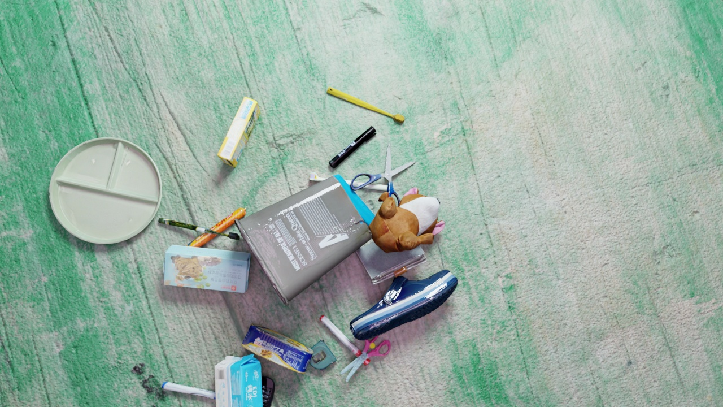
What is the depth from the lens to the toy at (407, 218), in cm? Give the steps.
Edge pixels: (370, 223), (444, 223)
Real size parallel to the image plane ≈ 15.6 cm
Size in pixels = 444 − 370 = 74 px
Focal length ≈ 520 px
Distance = focal length × real size ÷ size in pixels = 520 × 15.6 ÷ 74 = 109.6 cm
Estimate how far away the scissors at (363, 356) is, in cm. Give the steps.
Edge pixels: (340, 373), (388, 340)
Real size parallel to the image plane ≈ 12.7 cm
Size in pixels = √((388 − 340)² + (373 − 340)²) = 58 px
Distance = focal length × real size ÷ size in pixels = 520 × 12.7 ÷ 58 = 113.9 cm
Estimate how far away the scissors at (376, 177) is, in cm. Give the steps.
Edge pixels: (351, 188), (414, 162)
Real size parallel to the image plane ≈ 15.4 cm
Size in pixels = √((414 − 351)² + (188 − 162)²) = 68 px
Distance = focal length × real size ÷ size in pixels = 520 × 15.4 ÷ 68 = 117.8 cm
